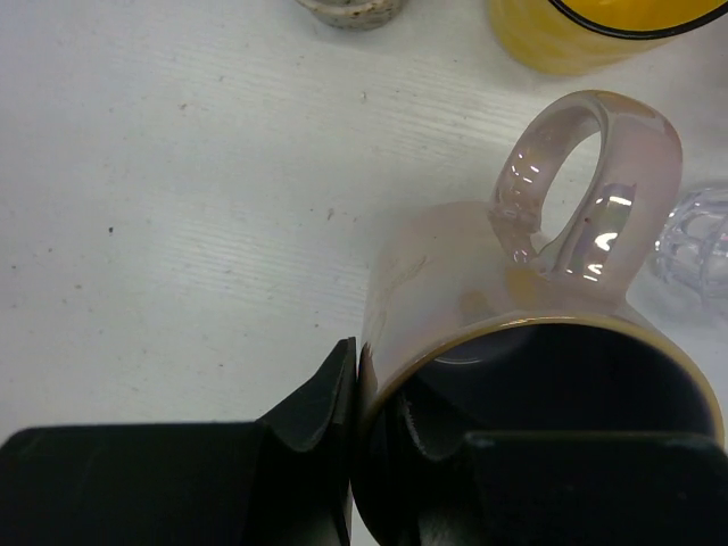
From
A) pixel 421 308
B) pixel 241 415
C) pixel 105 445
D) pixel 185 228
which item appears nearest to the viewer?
pixel 105 445

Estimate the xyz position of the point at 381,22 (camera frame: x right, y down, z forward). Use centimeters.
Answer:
(0.4, -12.9, 22.2)

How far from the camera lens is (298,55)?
0.770 ft

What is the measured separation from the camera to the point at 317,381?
10.1cm

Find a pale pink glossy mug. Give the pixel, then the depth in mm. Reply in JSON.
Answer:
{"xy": [512, 284], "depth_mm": 104}

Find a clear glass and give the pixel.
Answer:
(694, 238)

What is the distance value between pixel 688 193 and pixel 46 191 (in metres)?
0.366

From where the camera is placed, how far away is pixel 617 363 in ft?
0.432

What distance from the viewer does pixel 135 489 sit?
0.103 ft

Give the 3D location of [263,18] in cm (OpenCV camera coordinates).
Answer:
(-5.7, -13.7, 23.2)

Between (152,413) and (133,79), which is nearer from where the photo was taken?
(133,79)

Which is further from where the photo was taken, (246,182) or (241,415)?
(241,415)

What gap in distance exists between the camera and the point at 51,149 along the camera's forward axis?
0.855 ft

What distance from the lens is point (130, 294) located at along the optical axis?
280 mm

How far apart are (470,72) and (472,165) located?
47mm

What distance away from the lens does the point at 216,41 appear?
0.777 ft

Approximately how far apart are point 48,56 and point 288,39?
0.452ft

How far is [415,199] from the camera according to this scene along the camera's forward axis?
24.8 cm

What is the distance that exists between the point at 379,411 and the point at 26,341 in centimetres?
31.0
